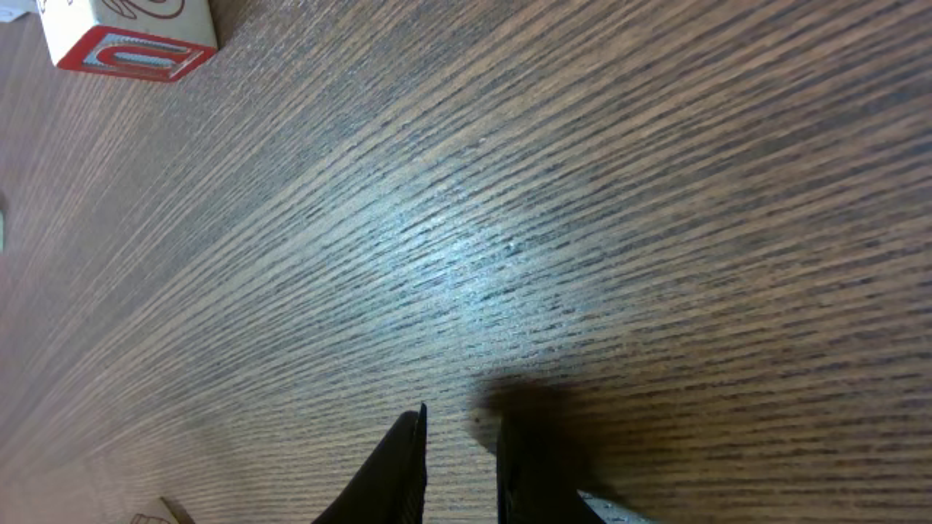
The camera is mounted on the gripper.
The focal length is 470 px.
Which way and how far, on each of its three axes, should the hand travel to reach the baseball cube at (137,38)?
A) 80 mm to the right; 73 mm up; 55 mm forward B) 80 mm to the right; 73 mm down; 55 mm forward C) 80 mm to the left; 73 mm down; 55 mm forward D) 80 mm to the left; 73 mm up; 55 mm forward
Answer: D)
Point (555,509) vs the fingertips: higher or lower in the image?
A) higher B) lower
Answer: B)
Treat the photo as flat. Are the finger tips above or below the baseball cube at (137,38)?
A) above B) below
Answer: B)
